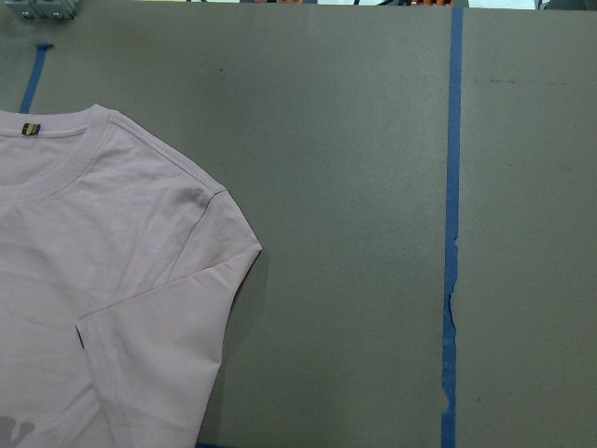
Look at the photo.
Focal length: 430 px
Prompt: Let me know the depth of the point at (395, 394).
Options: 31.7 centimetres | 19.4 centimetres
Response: 31.7 centimetres

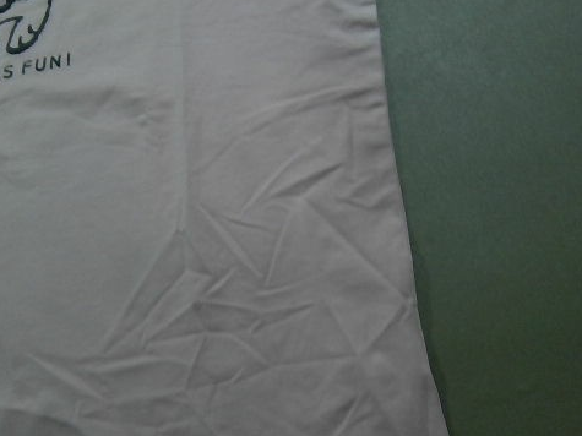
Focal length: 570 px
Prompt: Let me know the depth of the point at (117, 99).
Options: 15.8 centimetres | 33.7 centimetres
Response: 33.7 centimetres

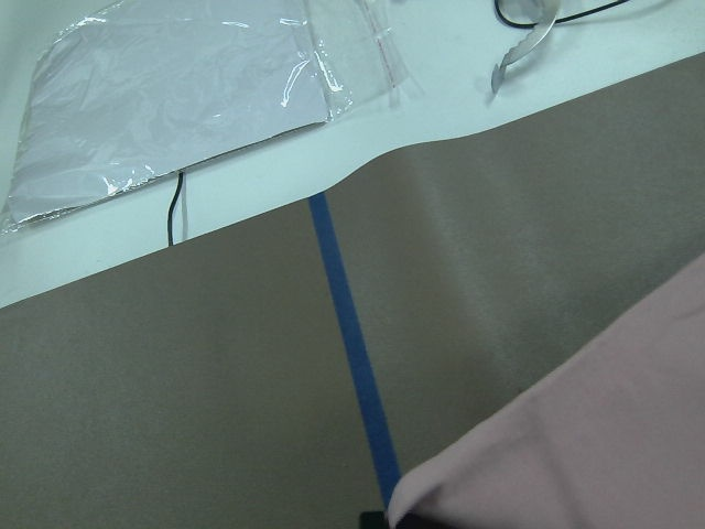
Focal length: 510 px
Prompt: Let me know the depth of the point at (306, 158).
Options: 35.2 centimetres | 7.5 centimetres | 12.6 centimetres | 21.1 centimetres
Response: 35.2 centimetres

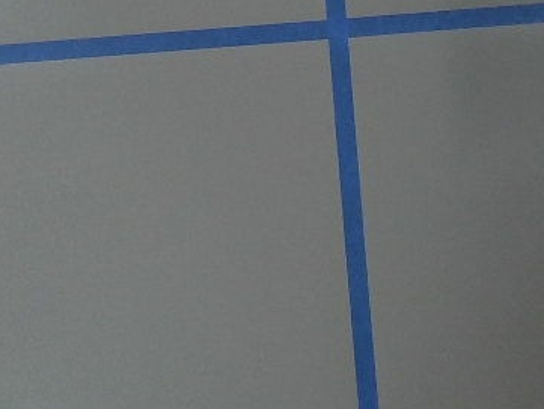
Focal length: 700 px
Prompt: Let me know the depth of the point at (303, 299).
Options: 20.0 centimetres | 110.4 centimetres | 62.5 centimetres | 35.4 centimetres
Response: 35.4 centimetres

